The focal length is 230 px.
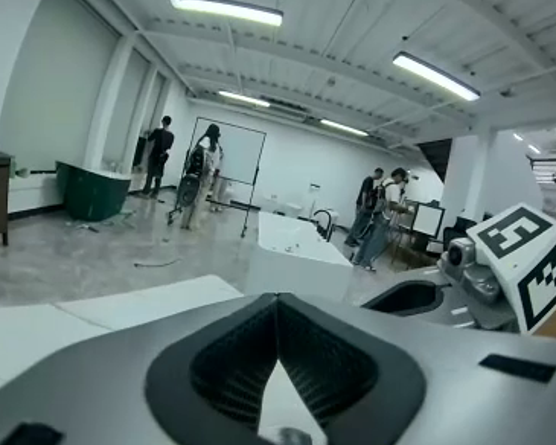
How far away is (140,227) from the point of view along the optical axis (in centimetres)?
284.9

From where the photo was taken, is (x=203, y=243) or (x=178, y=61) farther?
(x=178, y=61)

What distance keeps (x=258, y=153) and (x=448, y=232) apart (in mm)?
2977

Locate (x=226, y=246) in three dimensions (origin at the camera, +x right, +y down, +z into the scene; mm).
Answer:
(-716, 337, 3179)

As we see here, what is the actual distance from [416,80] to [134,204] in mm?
5029

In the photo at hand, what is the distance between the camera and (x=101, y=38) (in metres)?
2.077

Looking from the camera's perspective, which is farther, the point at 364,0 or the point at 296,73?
the point at 296,73

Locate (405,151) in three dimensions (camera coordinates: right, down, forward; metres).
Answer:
(2.760, -1.443, 4.396)

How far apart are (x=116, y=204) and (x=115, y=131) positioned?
1510mm

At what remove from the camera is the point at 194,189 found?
309.7 cm

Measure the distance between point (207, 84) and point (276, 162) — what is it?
2103 millimetres

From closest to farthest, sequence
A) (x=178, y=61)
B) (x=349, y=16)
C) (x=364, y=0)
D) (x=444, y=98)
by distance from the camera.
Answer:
(x=364, y=0) → (x=349, y=16) → (x=444, y=98) → (x=178, y=61)

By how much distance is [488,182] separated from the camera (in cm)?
289.7

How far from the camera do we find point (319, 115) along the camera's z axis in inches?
161.32

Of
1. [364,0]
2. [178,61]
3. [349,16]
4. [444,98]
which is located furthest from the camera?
[178,61]

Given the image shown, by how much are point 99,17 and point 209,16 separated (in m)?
1.555

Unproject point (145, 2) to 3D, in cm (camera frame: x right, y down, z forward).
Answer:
(-180.0, -285.4, 193.3)

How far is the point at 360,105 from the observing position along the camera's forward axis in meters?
3.935

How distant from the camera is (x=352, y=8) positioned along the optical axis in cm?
164.2

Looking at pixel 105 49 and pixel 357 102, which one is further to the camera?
pixel 357 102

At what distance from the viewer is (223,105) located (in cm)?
399.0

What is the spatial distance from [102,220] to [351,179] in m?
4.309

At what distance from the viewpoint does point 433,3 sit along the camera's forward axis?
123.6 cm
